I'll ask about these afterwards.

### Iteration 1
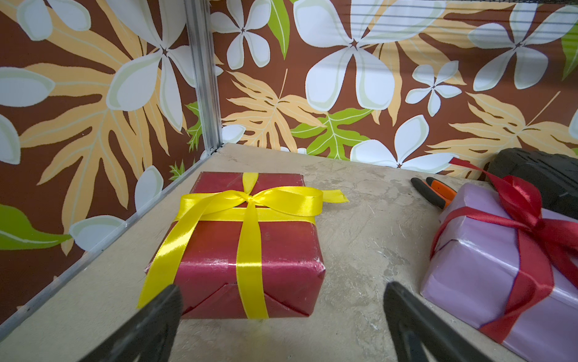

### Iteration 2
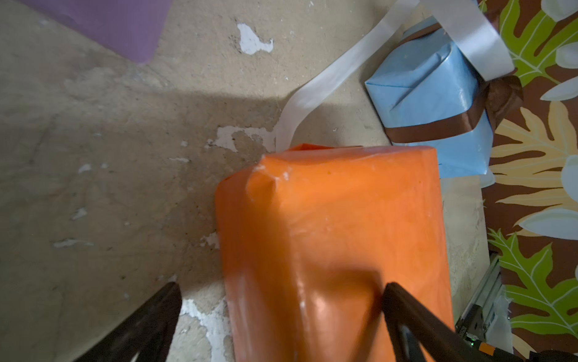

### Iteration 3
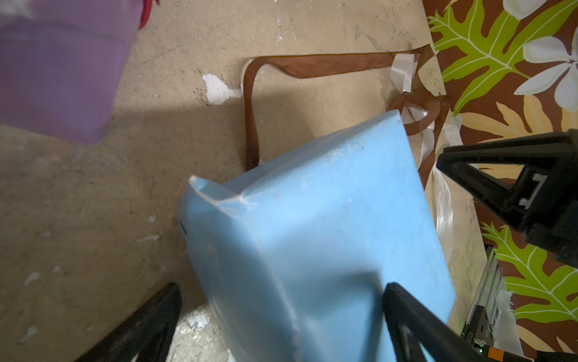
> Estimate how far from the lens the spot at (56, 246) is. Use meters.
0.089
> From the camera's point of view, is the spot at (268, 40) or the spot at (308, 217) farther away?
spot at (268, 40)
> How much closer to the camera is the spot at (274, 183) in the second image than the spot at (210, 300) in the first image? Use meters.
0.102
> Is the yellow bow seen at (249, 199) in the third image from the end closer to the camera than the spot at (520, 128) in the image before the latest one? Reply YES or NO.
YES
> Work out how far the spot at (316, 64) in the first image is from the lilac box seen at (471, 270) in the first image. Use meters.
0.405
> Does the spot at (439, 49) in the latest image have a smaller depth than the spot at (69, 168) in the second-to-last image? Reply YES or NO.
NO
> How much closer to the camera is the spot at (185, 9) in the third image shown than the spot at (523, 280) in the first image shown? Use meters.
0.030
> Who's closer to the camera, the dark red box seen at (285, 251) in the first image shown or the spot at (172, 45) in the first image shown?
dark red box seen at (285, 251) in the first image shown
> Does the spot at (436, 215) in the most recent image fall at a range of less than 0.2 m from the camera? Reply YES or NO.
NO
